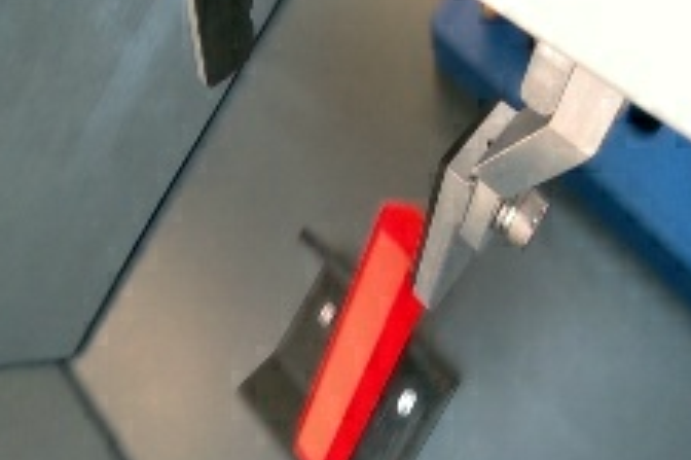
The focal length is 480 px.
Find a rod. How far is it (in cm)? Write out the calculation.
Location: (368, 341)
Endpoints: (335, 330), (398, 354)
Size in the image = sqrt((398 - 335)**2 + (354 - 330)**2) = 67 px
True size ~ 3.8 cm
Depth = focal length * true size / size in the image = 480 * 3.8 / 67 = 27.2 cm
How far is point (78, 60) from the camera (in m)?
0.399
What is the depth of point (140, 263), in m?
0.447
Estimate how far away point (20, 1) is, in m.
0.380
